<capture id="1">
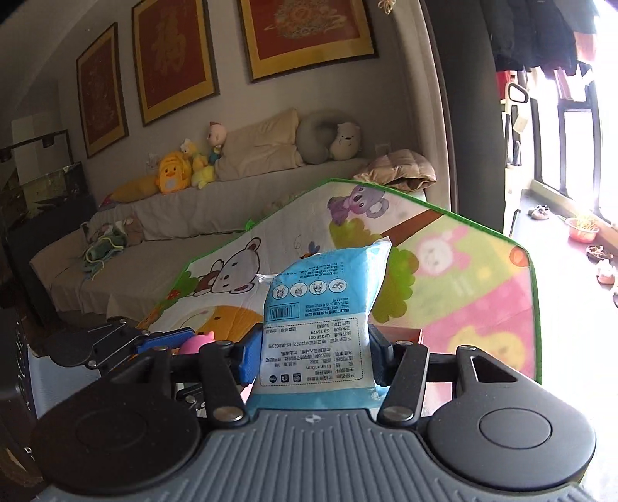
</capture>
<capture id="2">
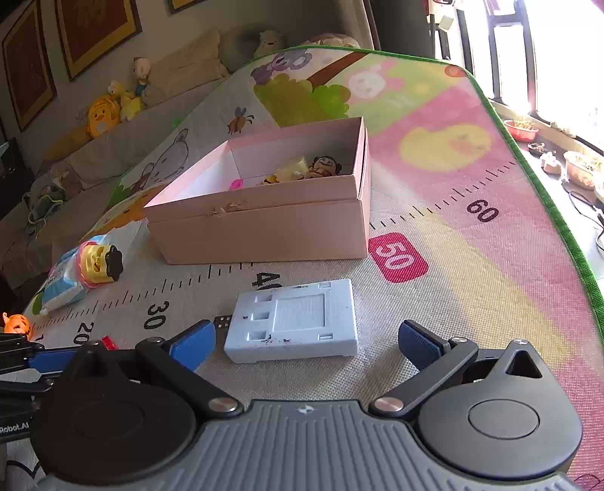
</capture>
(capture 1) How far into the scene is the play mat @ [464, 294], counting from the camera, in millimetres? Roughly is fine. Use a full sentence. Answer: The range from the camera to the play mat @ [464, 294] is 451 mm.
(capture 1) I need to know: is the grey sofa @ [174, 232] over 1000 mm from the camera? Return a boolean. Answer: true
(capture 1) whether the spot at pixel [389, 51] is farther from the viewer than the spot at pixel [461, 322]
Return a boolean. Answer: true
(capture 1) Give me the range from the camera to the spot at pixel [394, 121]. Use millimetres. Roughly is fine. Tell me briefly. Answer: The spot at pixel [394, 121] sits 1258 mm from the camera.
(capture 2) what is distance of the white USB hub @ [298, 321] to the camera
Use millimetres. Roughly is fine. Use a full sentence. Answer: Looking through the camera, the white USB hub @ [298, 321] is about 157 mm away.
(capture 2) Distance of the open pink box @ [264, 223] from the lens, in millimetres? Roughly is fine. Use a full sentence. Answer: The z-distance from the camera to the open pink box @ [264, 223] is 207 mm.
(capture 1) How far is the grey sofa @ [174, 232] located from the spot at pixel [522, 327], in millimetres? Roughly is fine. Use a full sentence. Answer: The distance separating the grey sofa @ [174, 232] and the spot at pixel [522, 327] is roughly 1750 mm.
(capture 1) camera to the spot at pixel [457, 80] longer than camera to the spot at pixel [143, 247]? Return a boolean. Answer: false
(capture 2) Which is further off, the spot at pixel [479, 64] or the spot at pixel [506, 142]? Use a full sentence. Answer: From the camera's viewpoint, the farther of the spot at pixel [479, 64] and the spot at pixel [506, 142] is the spot at pixel [479, 64].
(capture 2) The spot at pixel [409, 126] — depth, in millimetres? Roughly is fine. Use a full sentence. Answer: The distance between the camera and the spot at pixel [409, 126] comes out to 364 mm.
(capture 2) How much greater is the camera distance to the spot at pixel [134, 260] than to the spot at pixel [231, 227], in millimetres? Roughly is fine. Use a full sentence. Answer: Measured from the camera, the spot at pixel [134, 260] sits behind the spot at pixel [231, 227] by 80 mm.
